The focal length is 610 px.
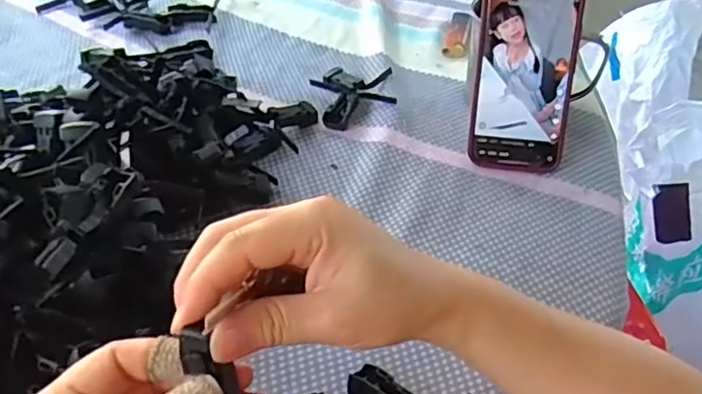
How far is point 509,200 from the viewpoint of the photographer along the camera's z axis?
1.516 feet

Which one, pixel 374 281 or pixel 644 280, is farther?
pixel 644 280

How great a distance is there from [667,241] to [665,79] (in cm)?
37.9

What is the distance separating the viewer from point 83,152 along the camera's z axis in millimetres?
396

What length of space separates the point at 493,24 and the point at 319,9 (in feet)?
0.920

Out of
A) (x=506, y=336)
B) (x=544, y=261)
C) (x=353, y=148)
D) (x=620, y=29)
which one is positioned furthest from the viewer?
(x=620, y=29)

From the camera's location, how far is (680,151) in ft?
3.282

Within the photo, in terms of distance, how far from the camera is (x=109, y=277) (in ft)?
1.143

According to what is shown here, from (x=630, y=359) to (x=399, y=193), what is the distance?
8.45 inches

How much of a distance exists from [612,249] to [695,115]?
0.700 meters

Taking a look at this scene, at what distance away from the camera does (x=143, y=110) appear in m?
0.463

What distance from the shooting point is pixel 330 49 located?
632 millimetres

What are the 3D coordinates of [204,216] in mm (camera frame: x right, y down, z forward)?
(-99, 14, 436)

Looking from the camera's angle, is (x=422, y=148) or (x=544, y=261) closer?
(x=544, y=261)

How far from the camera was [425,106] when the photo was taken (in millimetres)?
548

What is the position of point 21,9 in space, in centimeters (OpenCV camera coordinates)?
(-33.9, -19.6, 69.4)

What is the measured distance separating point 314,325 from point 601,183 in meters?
0.319

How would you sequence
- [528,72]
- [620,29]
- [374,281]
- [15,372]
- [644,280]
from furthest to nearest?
[620,29] > [644,280] > [528,72] > [15,372] > [374,281]

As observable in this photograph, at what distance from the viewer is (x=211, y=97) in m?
0.486

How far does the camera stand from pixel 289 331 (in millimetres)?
248

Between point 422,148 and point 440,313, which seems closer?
point 440,313

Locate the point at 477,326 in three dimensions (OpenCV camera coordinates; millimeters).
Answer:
(60, 61, 276)

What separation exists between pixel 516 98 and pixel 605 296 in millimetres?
171
